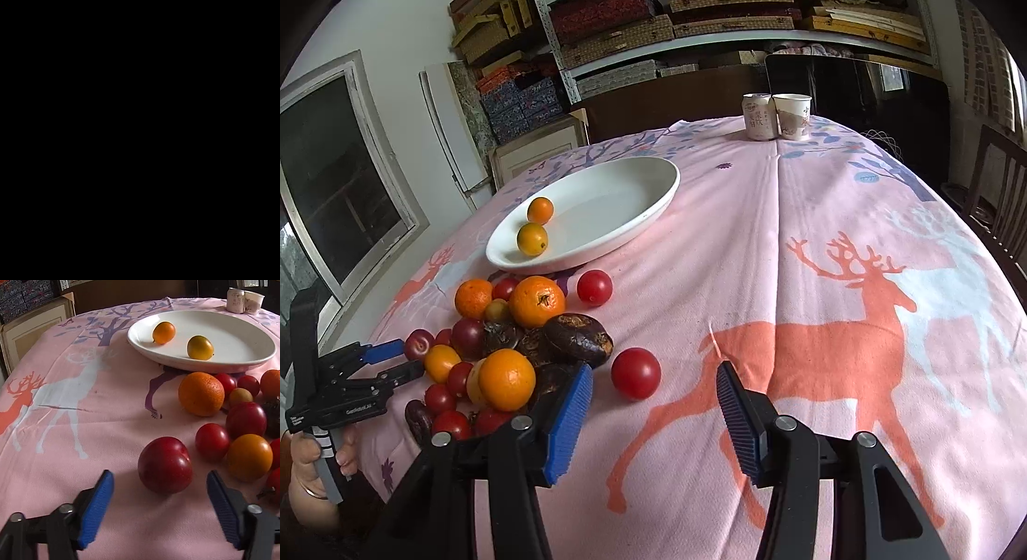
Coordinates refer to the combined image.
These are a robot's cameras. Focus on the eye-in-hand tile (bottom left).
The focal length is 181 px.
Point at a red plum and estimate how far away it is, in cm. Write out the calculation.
Pixel: (165, 465)
Endpoints: (157, 438), (171, 494)
Apparent size = sqrt((171 - 157)^2 + (494 - 438)^2) = 58 px
Physical size: about 3.9 cm
Depth = focal length * physical size / apparent size = 181 * 3.9 / 58 = 12.2 cm
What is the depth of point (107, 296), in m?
0.967
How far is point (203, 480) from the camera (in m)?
0.138
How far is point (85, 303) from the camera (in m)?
0.956
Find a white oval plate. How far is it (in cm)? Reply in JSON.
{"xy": [244, 352], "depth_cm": 27.2}
